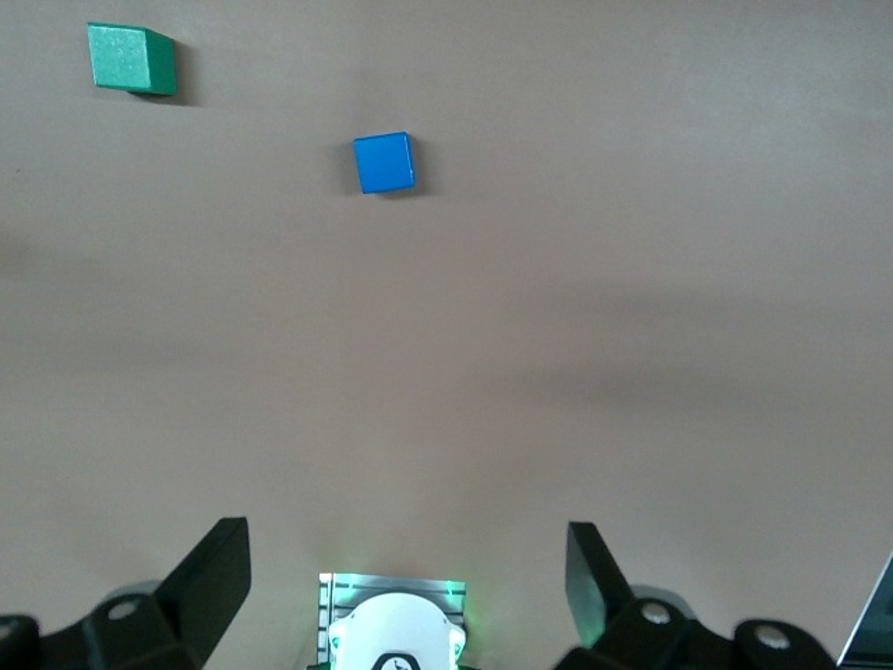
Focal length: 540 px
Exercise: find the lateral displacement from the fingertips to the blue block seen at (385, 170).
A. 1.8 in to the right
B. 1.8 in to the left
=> B
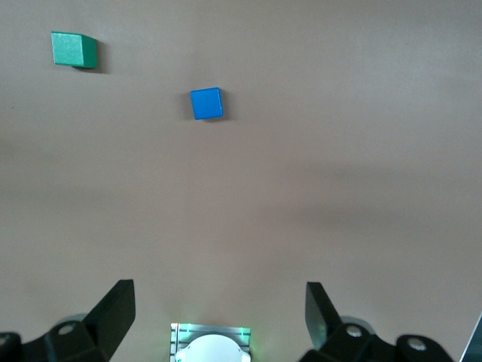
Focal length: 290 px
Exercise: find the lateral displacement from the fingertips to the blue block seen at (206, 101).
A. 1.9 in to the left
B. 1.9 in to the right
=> A
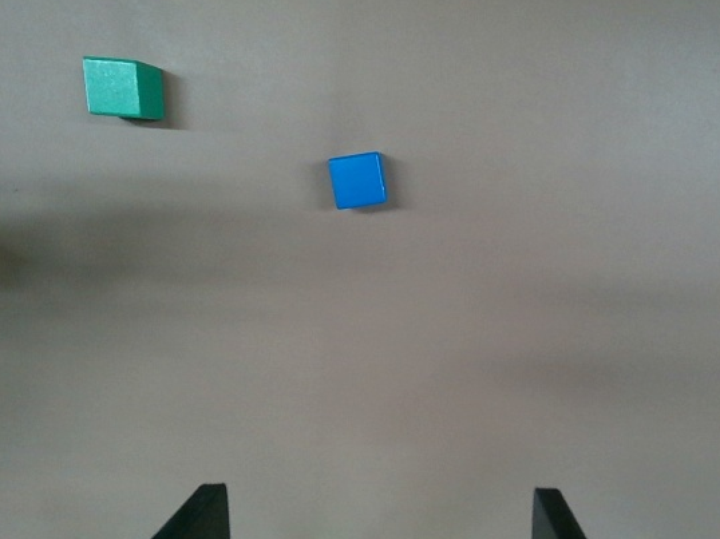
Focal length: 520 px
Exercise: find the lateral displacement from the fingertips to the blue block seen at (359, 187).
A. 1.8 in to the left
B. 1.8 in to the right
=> A
